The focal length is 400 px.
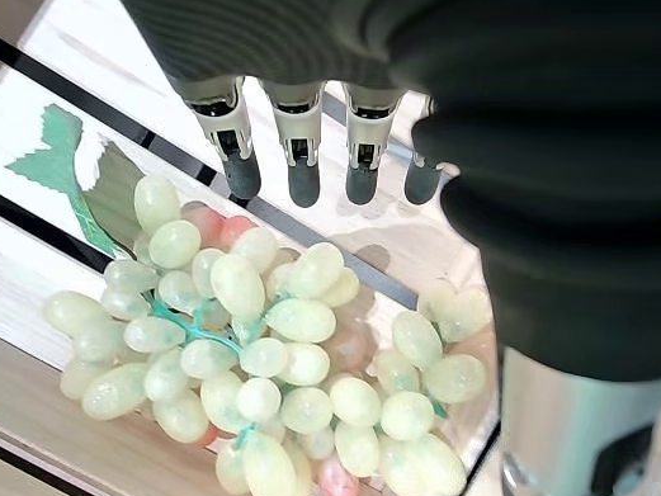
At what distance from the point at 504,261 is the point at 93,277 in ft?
0.791

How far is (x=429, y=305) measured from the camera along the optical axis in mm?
226

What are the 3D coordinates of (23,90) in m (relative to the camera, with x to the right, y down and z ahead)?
(-0.180, -0.092, 0.244)

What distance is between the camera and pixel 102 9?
0.252m

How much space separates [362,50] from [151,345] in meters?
0.162

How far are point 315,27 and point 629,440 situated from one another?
8.7cm

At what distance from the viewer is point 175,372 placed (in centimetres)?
18.0

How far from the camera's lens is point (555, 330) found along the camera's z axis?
0.063m

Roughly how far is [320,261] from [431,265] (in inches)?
3.95

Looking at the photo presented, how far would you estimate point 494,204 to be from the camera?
0.203ft

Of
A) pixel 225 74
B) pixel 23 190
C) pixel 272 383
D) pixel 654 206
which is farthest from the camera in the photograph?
pixel 23 190

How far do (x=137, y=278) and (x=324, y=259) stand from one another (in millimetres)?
91

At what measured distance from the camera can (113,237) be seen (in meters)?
0.234

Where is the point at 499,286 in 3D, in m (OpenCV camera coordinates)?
(0.029, 0.007, 0.068)

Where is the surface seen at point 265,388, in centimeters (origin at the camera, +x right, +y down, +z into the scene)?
(-2.8, 6.0, 16.5)

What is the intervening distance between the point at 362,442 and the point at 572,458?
13.7 cm

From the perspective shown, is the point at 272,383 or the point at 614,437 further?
the point at 272,383

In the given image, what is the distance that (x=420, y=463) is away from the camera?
182mm

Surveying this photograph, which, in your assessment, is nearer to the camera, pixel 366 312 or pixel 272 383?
pixel 272 383

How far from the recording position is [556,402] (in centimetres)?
6.5

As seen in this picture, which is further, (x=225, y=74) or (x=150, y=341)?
(x=150, y=341)

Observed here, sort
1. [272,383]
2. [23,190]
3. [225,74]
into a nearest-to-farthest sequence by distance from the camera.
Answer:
[225,74] → [272,383] → [23,190]

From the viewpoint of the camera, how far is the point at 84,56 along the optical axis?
25.0cm
